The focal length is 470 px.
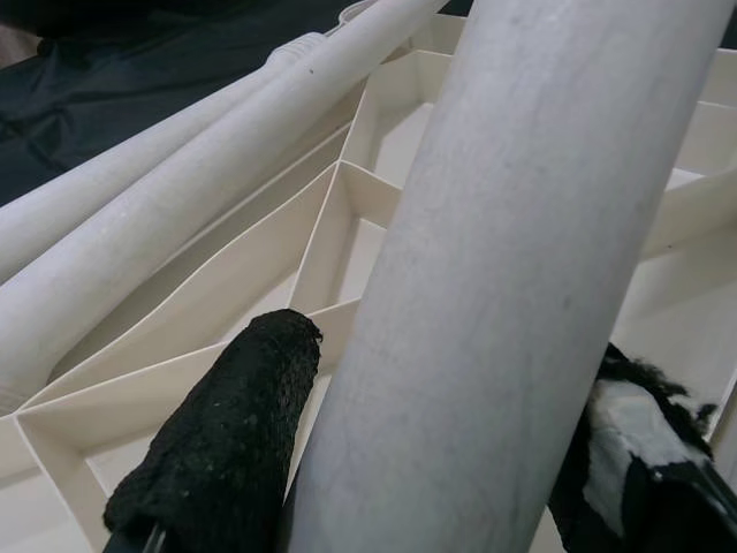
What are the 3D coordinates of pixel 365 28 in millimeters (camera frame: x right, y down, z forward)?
(-4, -143, 257)

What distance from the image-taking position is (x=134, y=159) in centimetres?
22.9

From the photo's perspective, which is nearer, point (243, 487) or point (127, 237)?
point (243, 487)

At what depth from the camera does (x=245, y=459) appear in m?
0.06

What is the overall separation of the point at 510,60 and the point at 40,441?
0.611 feet

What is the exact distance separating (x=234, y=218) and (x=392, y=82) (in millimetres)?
136

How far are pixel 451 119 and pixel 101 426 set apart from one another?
0.17 m

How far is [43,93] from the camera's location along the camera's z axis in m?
0.41

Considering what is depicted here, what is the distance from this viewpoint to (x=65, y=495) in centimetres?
15.1

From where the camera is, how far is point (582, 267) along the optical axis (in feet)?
0.19

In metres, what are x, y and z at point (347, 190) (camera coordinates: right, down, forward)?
(-0.013, -0.046, 0.229)

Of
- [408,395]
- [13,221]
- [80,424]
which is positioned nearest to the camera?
[408,395]

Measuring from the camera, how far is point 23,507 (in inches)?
6.74

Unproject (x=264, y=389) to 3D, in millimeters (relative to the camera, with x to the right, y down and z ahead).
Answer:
(-16, 15, 68)

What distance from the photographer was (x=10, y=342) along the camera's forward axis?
0.17m

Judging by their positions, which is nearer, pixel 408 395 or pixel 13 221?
pixel 408 395

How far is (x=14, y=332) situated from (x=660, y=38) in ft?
0.68

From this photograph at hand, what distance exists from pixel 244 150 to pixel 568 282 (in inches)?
7.56

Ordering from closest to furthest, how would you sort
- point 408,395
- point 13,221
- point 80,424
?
point 408,395, point 80,424, point 13,221

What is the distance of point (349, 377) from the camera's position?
65mm

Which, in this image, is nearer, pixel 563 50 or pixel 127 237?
pixel 563 50

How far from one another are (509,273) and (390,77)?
264 millimetres

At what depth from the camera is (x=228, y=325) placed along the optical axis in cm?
20.6
